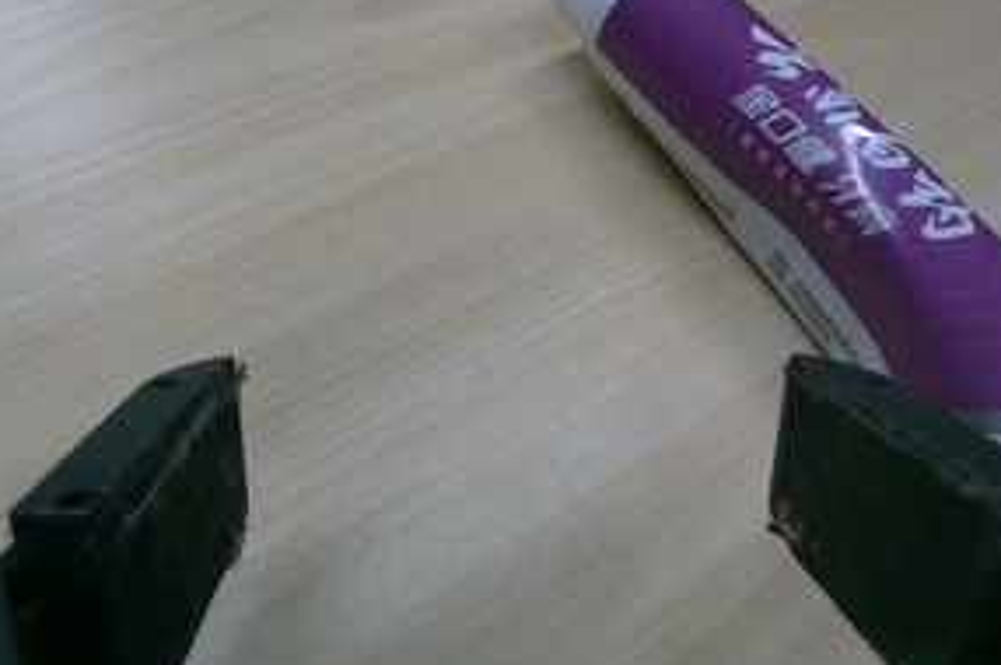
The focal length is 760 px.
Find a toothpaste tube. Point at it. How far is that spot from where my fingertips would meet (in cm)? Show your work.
Where the fingertips would meet: at (520, 390), depth ≈ 11.2 cm
Toothpaste tube: at (918, 302), depth ≈ 12.0 cm
Forward = object depth − fingertip depth = 12.0 − 11.2 = 0.8 cm
Right of the fingertips ≈ 6.4 cm
Down from the fingertips ≈ -1.3 cm
Total distance = √(forward² + right² + down²) = √(0.8² + 6.4² + (-1.3)²) = 6.6 cm
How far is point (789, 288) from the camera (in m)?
0.14
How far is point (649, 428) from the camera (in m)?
0.13
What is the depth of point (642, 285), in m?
0.15
